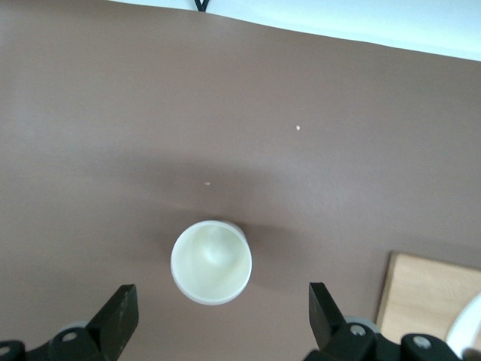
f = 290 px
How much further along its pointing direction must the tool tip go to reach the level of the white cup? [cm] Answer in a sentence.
Only counting the approach direction, the white cup is forward of the fingertip plane by 17.8cm.

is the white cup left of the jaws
yep

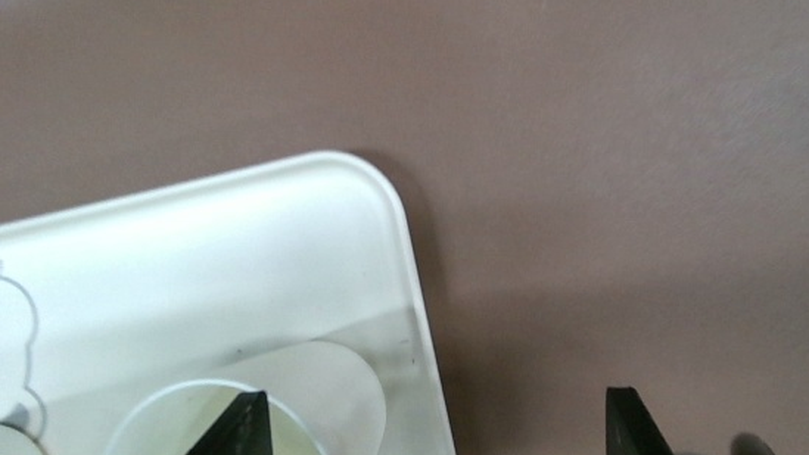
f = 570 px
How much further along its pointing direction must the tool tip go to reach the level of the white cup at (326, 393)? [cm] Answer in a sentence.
Only counting the approach direction, the white cup at (326, 393) is forward of the fingertip plane by 3.2cm.

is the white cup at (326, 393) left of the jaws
yep

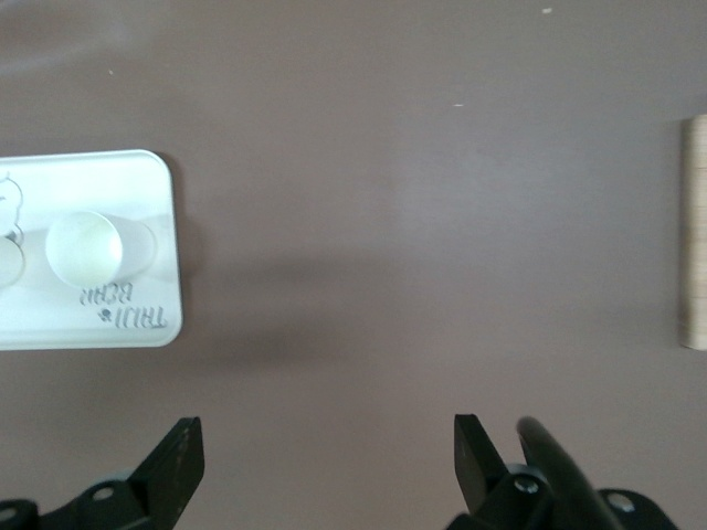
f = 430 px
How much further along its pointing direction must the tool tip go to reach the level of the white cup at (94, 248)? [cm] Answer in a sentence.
Only counting the approach direction, the white cup at (94, 248) is forward of the fingertip plane by 29.3cm.

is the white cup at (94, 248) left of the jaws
yep

